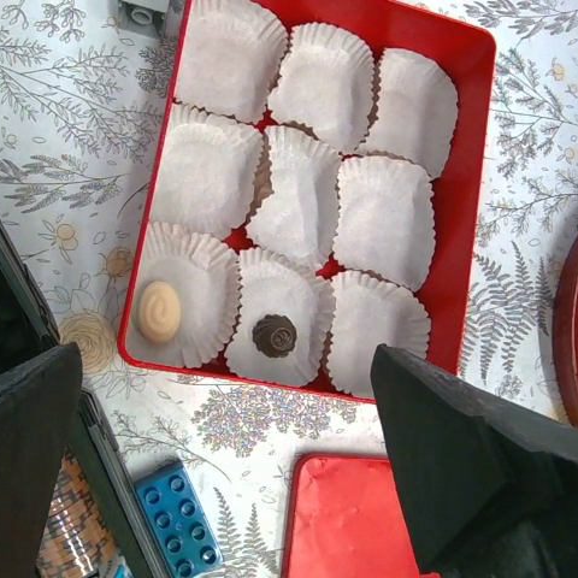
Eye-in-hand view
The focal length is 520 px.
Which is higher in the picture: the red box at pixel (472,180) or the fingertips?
the red box at pixel (472,180)

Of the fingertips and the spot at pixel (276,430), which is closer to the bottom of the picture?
the spot at pixel (276,430)

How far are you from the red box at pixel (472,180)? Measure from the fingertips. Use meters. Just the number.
0.253

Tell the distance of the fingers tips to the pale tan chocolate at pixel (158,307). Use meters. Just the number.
0.177

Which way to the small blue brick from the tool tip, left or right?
left

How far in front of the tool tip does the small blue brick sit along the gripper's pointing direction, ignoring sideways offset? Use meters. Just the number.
0.009

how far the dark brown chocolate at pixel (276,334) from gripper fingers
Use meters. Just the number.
0.186

